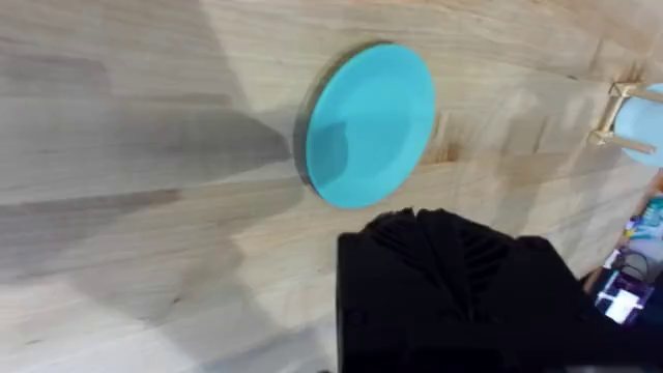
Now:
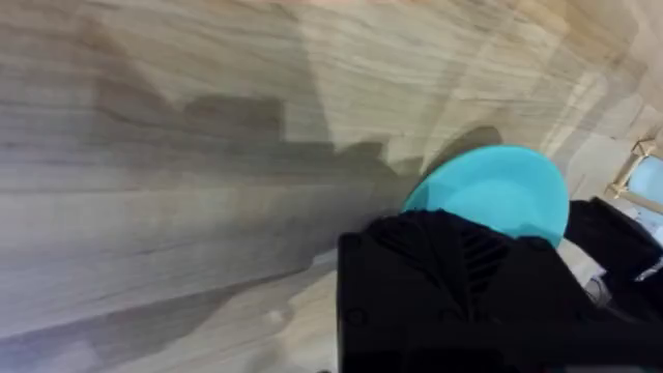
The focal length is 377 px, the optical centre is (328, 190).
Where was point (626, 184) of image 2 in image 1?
[611, 129]
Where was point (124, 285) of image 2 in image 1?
[31, 182]
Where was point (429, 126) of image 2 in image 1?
[309, 55]
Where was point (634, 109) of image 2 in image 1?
[589, 46]
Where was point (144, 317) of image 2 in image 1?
[58, 215]
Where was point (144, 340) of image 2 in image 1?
[64, 237]
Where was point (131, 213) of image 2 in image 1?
[19, 118]
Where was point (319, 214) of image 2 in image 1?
[211, 135]
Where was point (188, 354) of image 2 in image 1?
[112, 258]
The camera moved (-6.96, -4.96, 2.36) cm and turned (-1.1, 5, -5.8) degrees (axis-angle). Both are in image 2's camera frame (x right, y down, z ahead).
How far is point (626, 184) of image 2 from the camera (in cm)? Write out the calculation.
In image 1: (611, 129)
Lens distortion: small
With the camera's turn undone = (611, 129) rotated by (1.1, -5, 5.8) degrees = (568, 151)
Shift in x = 568 - 626 = -58 px
Pixels from centre = 568 - 328 = 240 px
Depth = (focal length · move right - pixels from centre · move ahead) / shift = (377 · (-6.96) - 240 · 2.36) / (-58) = (-2623.92 - 566.4) / (-58) = -3190.32 / (-58) = 55.0 cm
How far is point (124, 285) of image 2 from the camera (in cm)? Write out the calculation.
In image 1: (31, 182)
Lens distortion: small
With the camera's turn undone = (31, 182) rotated by (1.1, -5, 5.8) degrees = (-24, 140)
Shift in x = -24 - 124 = -148 px
Pixels from centre = -24 - 328 = -352 px
Depth = (focal length · move right - pixels from centre · move ahead) / shift = (377 · (-6.96) - (-352) · 2.36) / (-148) = (-2623.92 - (-830.72)) / (-148) = -1793.2 / (-148) = 12.1 cm
